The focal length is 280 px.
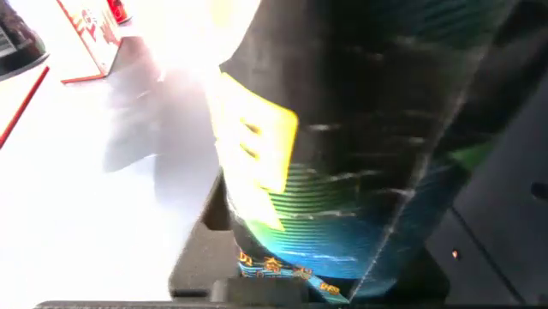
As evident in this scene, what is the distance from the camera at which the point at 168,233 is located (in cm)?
18.7

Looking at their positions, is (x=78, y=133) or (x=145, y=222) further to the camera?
(x=78, y=133)

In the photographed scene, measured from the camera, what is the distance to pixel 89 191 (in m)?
0.213

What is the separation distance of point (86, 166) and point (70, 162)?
1.7 centimetres

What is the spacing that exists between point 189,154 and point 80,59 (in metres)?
0.178

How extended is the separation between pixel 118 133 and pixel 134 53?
5.84 inches

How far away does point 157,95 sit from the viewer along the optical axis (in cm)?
29.1

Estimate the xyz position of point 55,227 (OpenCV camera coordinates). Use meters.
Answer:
(-0.150, 0.051, 0.194)

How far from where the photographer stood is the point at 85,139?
25.2 centimetres

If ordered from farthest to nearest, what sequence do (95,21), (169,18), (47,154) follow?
1. (169,18)
2. (95,21)
3. (47,154)

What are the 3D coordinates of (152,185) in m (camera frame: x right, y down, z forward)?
(-0.091, 0.024, 0.214)

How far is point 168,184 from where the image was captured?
21.3 centimetres

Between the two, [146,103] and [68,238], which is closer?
[68,238]

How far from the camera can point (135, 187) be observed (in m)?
0.214

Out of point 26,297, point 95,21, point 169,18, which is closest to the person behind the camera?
point 26,297

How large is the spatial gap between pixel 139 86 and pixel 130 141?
8.6 cm

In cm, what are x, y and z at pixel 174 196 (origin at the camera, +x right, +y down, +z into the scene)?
(-7.2, 3.0, 20.6)

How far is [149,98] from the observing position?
0.950 feet

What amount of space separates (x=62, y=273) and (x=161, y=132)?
4.98 inches

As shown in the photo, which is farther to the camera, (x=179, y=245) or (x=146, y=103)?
(x=146, y=103)

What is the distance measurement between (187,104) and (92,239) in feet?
0.474

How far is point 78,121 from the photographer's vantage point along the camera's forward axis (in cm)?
26.9

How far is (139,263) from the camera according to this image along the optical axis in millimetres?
175
